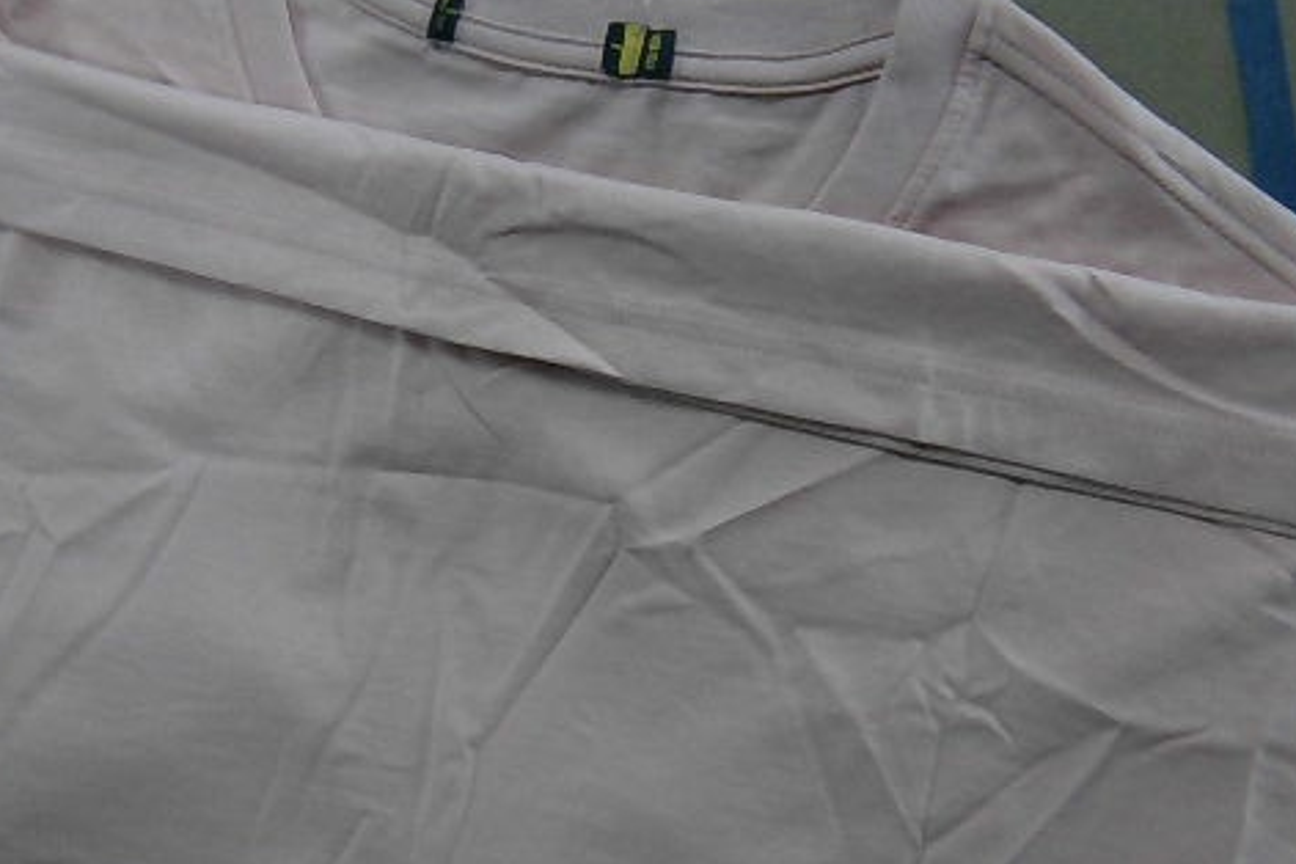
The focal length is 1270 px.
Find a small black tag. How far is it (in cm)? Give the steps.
Pixel: (634, 50)
Endpoints: (603, 47), (674, 57)
Size in the image = √((674 − 603)² + (57 − 47)²) = 72 px
True size ≈ 1.7 cm
Depth = focal length × true size / size in the image = 1270 × 1.7 / 72 = 30.0 cm
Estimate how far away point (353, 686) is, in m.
0.336
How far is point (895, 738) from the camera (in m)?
0.303
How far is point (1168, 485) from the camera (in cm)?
28.1
